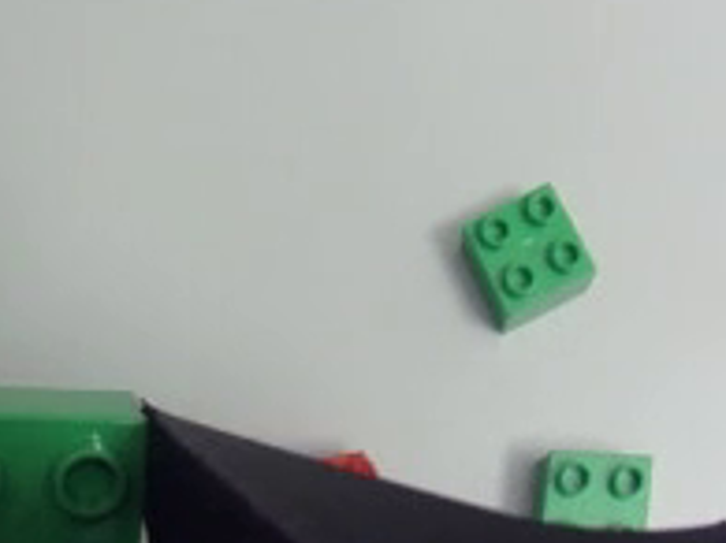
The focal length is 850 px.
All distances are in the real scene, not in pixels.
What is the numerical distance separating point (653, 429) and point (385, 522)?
207 mm

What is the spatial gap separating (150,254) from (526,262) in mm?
125

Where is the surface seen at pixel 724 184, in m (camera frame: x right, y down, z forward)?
(0.126, -0.026, 0.271)

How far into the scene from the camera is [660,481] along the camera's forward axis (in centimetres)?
24.4

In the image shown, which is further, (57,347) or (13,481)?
(57,347)

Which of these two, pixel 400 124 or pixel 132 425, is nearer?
pixel 132 425

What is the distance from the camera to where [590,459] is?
0.229 meters

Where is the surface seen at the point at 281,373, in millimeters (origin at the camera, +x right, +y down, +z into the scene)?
(-25, 32, 264)

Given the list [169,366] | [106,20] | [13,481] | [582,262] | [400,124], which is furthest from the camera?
[106,20]

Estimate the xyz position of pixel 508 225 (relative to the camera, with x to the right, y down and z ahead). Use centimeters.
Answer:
(4.4, -1.3, 25.0)

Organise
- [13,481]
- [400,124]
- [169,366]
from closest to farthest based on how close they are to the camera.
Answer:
1. [13,481]
2. [169,366]
3. [400,124]

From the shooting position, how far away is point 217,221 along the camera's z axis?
0.928 feet

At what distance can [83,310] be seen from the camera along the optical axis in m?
0.276

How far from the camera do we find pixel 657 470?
24.5cm

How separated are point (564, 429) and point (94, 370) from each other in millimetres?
152

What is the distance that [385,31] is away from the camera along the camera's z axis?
0.987ft

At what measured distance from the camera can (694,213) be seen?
26.9 centimetres

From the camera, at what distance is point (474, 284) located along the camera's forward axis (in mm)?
269

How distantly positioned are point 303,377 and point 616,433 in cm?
10.0

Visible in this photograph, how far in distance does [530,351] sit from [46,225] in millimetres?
173

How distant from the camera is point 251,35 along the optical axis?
30.6cm

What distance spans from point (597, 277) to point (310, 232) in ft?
0.314

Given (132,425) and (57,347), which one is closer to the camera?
(132,425)
